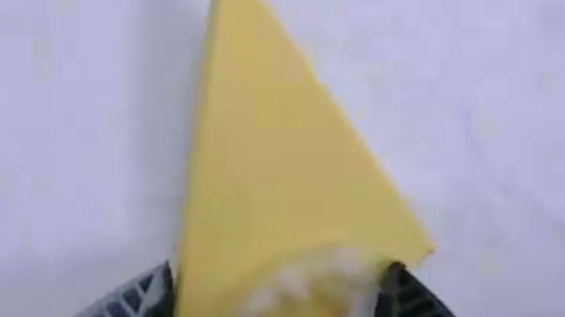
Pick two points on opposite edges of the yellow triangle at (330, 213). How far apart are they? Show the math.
Actual size ≈ 4.9 cm
Edge pixels: (187, 195), (420, 225)
Size in the image = sqrt((420 - 187)^2 + (225 - 195)^2) = 235 px
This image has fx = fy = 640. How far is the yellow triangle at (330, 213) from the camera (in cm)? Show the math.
Depth = focal length * actual size / size in the image = 640 * 4.9 / 235 = 13.3 cm
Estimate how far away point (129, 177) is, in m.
0.135
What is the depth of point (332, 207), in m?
0.128
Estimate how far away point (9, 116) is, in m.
0.134
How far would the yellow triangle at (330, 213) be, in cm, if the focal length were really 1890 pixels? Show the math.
Depth = focal length * actual size / size in the image = 1890 * 4.9 / 235 = 39.4 cm
